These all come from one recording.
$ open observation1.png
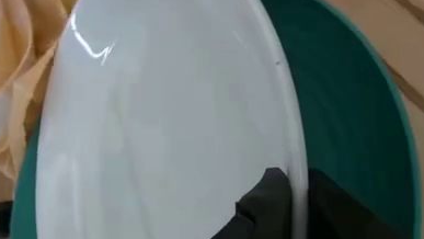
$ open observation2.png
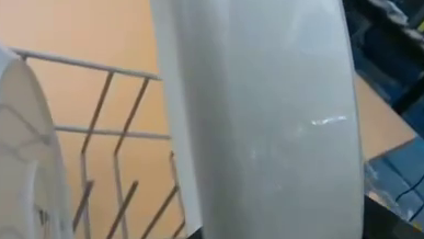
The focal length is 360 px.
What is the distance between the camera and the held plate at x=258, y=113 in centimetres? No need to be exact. 6 centimetres.
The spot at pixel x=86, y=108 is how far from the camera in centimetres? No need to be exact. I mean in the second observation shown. 47 centimetres.
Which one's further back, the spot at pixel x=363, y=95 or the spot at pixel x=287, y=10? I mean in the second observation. The spot at pixel x=363, y=95.
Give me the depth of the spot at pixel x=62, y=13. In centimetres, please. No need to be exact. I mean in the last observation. 59 centimetres.
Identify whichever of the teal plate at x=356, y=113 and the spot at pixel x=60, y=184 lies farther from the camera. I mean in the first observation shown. The spot at pixel x=60, y=184.
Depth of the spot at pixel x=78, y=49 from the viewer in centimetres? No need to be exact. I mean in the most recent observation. 54 centimetres.
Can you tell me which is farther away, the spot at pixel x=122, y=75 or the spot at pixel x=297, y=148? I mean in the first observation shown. The spot at pixel x=122, y=75.
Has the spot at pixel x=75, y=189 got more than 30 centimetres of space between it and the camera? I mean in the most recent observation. Yep.
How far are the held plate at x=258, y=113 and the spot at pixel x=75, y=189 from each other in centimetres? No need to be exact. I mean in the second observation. 36 centimetres.
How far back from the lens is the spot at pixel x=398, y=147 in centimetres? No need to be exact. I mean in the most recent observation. 84 centimetres.
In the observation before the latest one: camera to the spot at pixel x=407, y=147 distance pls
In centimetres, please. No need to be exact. 15 centimetres.
